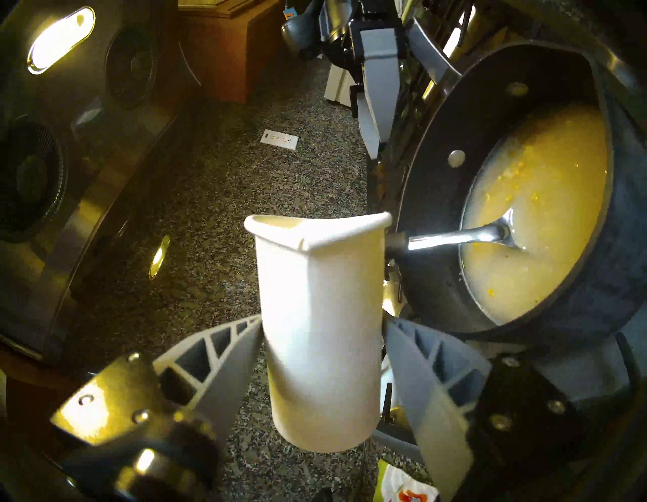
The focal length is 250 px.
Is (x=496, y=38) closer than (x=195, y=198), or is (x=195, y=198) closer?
(x=496, y=38)

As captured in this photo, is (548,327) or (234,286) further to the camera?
(234,286)

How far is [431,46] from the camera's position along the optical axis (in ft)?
0.563

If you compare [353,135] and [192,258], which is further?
[353,135]

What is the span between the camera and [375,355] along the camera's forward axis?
0.104 meters

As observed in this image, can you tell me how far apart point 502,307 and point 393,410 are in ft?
0.924

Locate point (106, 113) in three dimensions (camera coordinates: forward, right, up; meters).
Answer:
(0.437, -0.481, 0.307)

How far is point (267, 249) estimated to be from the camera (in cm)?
9.1

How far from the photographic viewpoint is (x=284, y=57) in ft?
3.526

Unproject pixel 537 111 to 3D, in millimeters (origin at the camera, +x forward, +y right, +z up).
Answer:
(126, 137, 90)

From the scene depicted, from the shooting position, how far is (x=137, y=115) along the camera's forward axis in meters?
0.543

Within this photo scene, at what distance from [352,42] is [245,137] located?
66.8cm

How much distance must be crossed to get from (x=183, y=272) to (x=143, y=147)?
352 millimetres

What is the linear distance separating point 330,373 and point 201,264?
0.495 metres

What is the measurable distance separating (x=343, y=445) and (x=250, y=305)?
423 millimetres

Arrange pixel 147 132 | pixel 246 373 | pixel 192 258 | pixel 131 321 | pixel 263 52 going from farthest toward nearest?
pixel 263 52, pixel 147 132, pixel 192 258, pixel 131 321, pixel 246 373

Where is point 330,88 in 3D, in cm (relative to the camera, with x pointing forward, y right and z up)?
(90.5, 3.2, 63.6)

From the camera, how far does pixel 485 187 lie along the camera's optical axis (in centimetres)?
17.4

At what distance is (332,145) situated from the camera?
2.662ft

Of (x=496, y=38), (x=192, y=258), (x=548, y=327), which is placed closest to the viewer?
(x=548, y=327)

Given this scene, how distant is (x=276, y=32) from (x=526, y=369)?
1.226 m

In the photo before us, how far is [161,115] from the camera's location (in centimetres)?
61.0

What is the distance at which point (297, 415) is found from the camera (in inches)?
4.02
